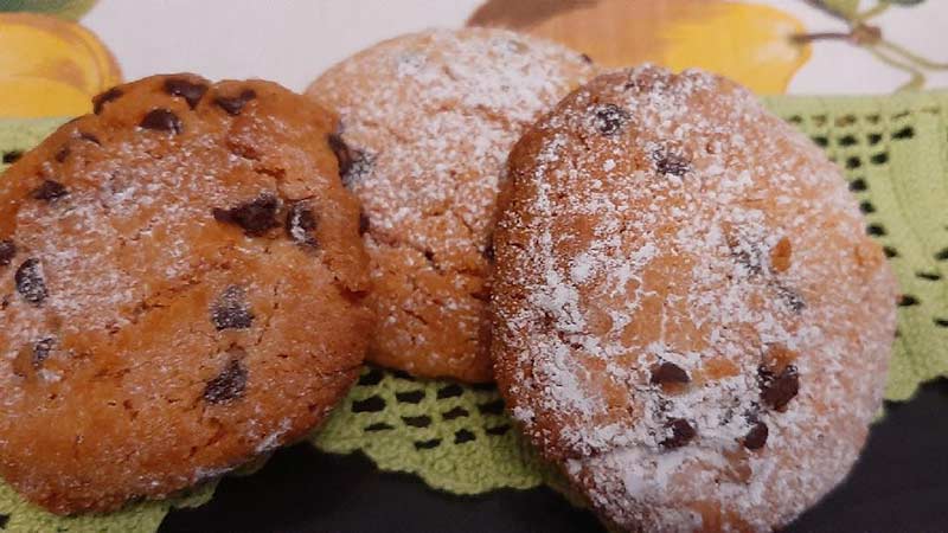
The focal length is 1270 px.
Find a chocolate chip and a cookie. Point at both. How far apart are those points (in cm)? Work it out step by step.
Chocolate chip: at (252, 214), depth ≈ 23.0 cm
Cookie: at (437, 177), depth ≈ 24.5 cm
Gap in the image plane ≈ 3.4 cm
Depth gap = 24.5 − 23.0 = 1.5 cm
Total distance = √(gap in the image plane² + depth gap²) = √(3.4² + 1.5²) = 3.7 cm
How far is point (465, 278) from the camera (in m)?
0.24
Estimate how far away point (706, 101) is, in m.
0.24
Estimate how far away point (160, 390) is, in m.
0.22
